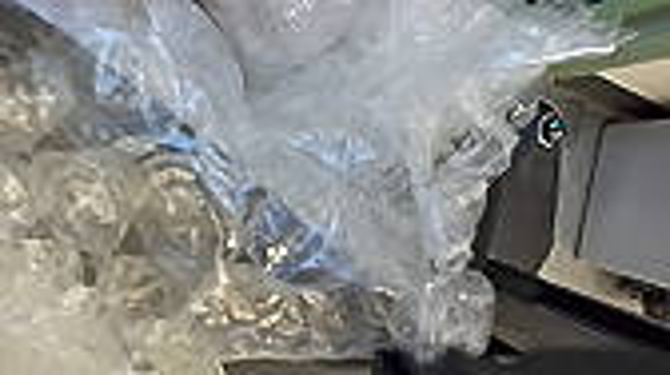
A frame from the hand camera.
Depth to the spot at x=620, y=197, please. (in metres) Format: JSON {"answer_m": 0.942}
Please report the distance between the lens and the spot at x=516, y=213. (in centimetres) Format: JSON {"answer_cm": 60.2}
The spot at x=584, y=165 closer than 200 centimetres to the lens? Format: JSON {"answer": true}
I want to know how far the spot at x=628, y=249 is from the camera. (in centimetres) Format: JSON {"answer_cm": 91.1}
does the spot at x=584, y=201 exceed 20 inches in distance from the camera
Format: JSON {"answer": true}
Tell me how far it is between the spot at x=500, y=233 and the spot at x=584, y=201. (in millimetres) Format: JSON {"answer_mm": 566}
